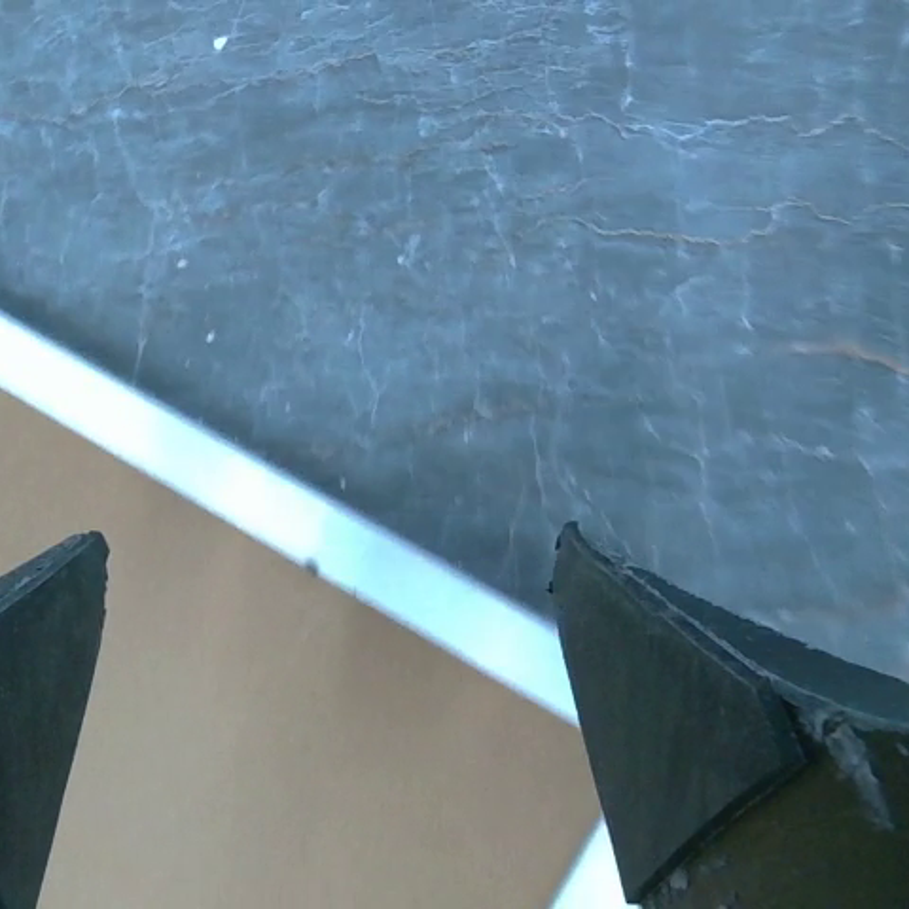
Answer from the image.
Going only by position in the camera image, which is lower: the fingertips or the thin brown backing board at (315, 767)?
The thin brown backing board at (315, 767) is lower in the camera image.

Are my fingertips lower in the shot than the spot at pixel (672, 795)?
No.

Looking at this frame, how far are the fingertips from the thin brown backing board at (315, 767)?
About 10.3 centimetres straight-line.

